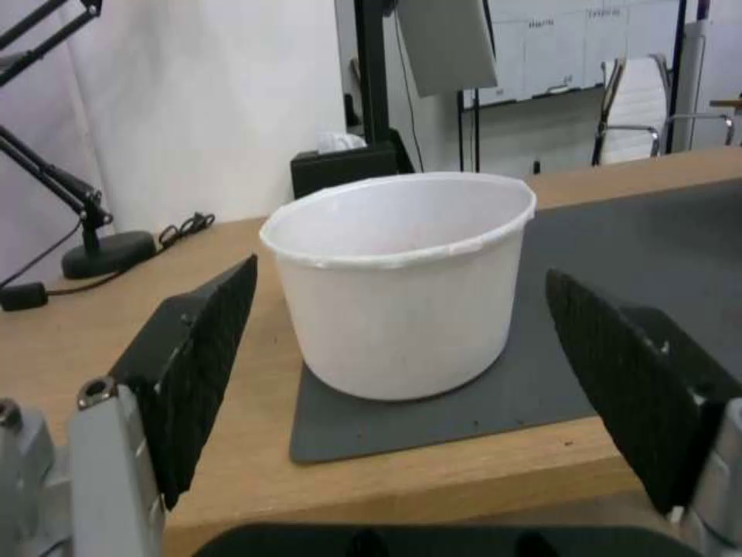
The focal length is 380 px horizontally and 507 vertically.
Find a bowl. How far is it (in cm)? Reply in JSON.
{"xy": [402, 282], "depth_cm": 22.7}
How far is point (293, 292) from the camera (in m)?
0.269
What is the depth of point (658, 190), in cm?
62.2
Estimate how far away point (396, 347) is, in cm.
24.8
